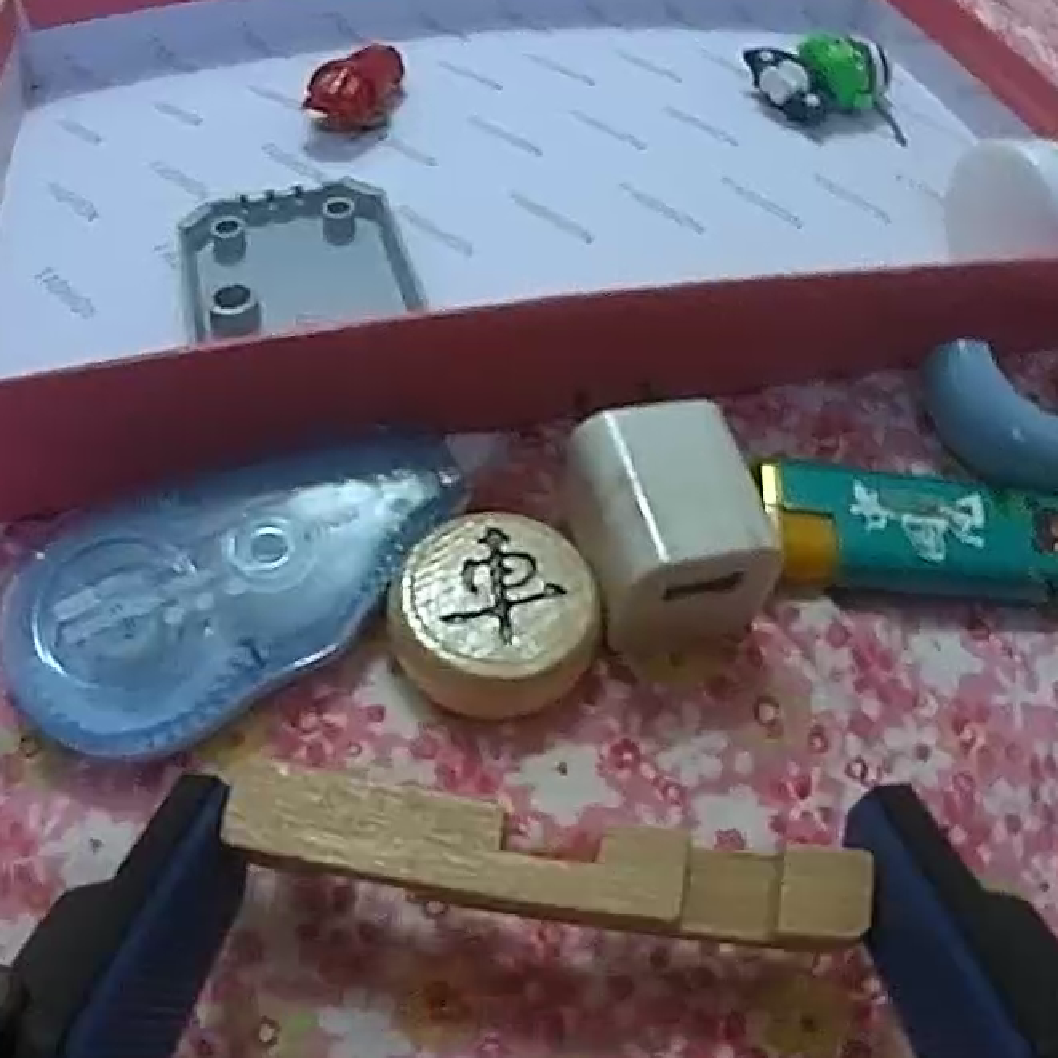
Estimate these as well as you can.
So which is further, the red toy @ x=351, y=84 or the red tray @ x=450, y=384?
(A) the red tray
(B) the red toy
B
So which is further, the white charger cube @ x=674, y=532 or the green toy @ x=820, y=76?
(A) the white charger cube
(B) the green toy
B
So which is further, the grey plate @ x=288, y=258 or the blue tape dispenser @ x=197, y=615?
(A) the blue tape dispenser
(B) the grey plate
B
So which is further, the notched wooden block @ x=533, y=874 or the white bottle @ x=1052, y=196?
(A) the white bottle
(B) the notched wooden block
A
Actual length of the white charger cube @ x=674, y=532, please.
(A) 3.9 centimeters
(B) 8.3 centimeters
A
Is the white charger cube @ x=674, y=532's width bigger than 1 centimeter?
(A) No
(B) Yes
B
